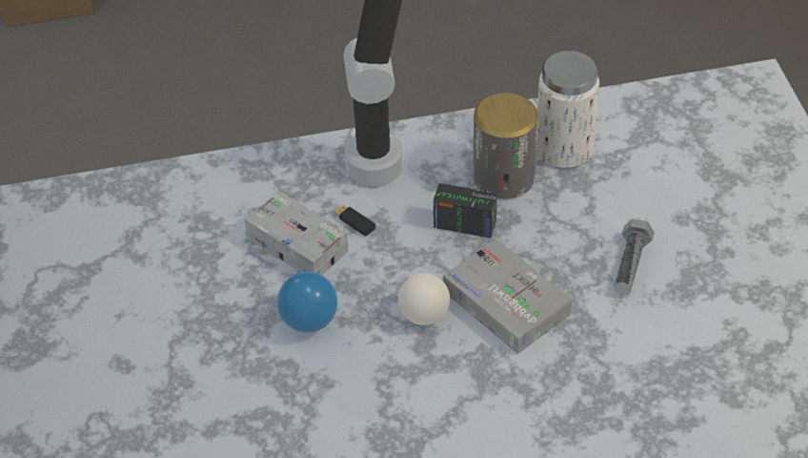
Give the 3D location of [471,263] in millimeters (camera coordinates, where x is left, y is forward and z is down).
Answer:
(-75, 1688, 39)

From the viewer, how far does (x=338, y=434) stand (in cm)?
157.4

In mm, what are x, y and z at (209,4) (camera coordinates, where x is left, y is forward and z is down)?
(434, 3364, -500)

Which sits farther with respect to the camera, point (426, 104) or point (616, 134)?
point (426, 104)

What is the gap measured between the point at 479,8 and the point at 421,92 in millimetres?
298

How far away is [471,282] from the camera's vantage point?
1670 millimetres

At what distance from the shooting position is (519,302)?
1649 millimetres

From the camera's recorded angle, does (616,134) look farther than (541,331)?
Yes

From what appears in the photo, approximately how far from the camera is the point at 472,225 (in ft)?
5.715

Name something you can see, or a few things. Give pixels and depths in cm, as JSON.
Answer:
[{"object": "box", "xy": [465, 210], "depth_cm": 172.6}, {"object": "jar", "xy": [567, 109], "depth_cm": 174.4}]

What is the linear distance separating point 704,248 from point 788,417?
0.242 m

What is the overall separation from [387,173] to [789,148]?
49.2cm

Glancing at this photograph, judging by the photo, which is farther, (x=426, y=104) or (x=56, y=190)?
(x=426, y=104)

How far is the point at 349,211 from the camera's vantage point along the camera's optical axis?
69.72 inches

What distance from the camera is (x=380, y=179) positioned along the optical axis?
179.9cm

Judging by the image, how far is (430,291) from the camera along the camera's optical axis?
163.0cm

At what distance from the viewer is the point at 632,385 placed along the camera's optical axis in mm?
1606

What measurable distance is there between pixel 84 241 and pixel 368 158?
1.138 ft
